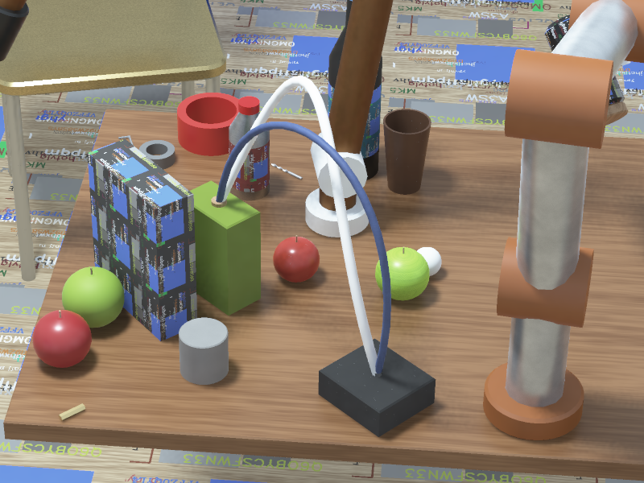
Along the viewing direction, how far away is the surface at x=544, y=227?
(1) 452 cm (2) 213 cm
2
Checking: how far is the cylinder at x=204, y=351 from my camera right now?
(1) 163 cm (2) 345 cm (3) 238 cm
3
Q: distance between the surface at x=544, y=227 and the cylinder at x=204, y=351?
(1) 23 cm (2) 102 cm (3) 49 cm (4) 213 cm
3
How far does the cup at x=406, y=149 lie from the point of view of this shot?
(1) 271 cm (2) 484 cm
1
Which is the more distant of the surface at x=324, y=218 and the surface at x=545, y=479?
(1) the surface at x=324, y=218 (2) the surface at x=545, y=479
2
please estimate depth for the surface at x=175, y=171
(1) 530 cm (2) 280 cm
2
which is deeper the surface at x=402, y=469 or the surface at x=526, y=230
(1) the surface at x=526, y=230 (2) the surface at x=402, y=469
2
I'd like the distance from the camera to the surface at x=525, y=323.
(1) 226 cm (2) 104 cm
1
